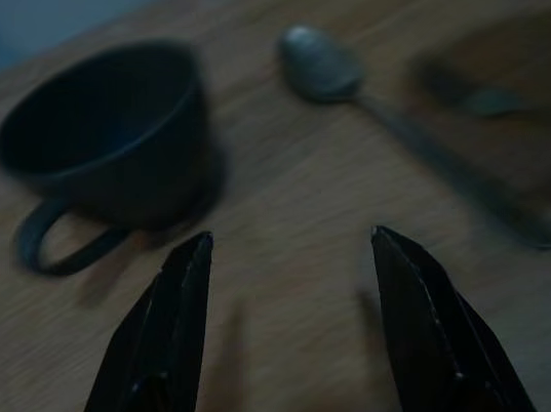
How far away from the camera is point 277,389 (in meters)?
0.137

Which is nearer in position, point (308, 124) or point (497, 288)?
point (497, 288)

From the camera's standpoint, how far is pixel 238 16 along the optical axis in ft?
1.172

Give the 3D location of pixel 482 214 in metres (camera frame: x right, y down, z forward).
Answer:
(0.078, 0.003, 0.160)

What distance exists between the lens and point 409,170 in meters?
0.184

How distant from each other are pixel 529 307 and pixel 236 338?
9.6 cm

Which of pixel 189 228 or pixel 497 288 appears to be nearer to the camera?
pixel 497 288

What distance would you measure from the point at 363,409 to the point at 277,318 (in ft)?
0.137

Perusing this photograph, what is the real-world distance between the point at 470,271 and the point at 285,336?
67 mm

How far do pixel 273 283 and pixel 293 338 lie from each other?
25 mm

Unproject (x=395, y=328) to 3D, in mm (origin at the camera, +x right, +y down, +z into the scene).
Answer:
(26, 26, 92)

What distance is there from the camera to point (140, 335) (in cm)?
7.2

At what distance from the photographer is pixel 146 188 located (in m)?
0.162

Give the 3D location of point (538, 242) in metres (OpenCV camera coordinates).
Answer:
(0.090, 0.012, 0.147)

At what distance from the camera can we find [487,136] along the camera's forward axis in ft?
0.609

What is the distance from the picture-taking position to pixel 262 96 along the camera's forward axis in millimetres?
256

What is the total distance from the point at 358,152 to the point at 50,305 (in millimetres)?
160

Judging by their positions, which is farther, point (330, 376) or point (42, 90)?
point (42, 90)

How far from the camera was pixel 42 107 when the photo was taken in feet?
0.630

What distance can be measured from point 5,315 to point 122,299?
0.063 m

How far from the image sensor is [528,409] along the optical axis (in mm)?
64
